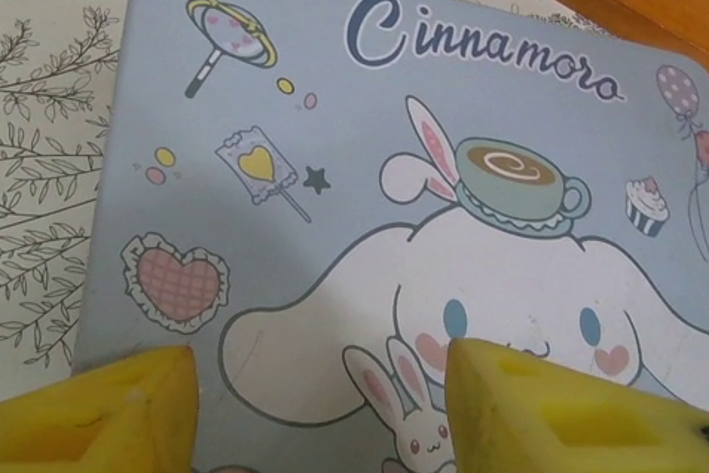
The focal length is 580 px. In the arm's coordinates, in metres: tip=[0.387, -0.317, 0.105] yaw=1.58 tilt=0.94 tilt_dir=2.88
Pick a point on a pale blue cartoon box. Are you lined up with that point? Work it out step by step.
Pale blue cartoon box: pixel (361, 173)
Spot straight below the gripper: (296, 378)
Offset right in the image ≈ 0.014 m
Offset up in the image ≈ 0.042 m
Image right, in the arm's axes = (cos(yaw), sin(yaw)) = (cos(1.58), sin(1.58)) = (-0.009, 1.000)
Image up, in the arm's axes = (-sin(yaw), cos(yaw)) = (-1.000, -0.009)
Move = offset right × image right + offset up × image up = 0.014 × (-0.009, 1.000) + 0.042 × (-1.000, -0.009) = (-0.042, 0.014) m
Goal = tip + move = (0.387, -0.317) + (-0.042, 0.014) = (0.345, -0.303) m
Distance to move = √((-0.042)² + 0.014²) = 0.044 m
Lined up (within 0.02 m)? 0.044 ≥ 0.02, so no
